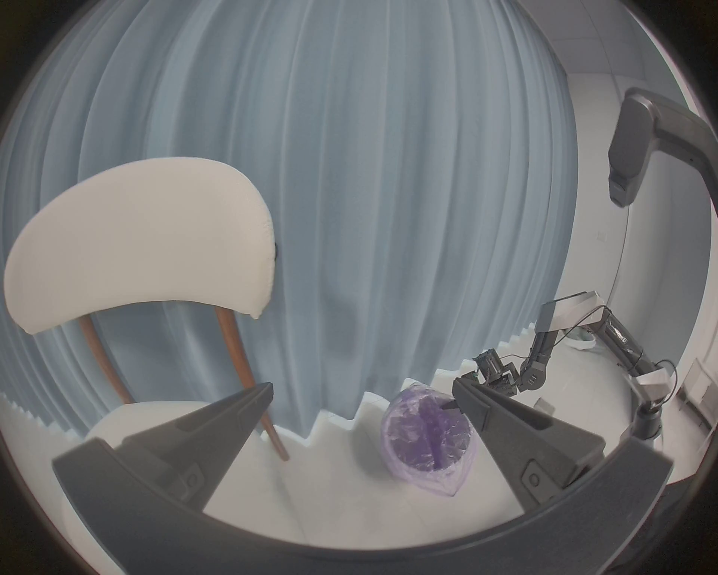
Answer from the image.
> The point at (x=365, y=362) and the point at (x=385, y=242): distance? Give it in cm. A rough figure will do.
36 centimetres
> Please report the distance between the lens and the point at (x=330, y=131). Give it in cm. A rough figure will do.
33 centimetres
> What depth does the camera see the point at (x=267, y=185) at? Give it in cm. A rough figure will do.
30 centimetres
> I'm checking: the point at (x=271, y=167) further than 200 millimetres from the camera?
Yes
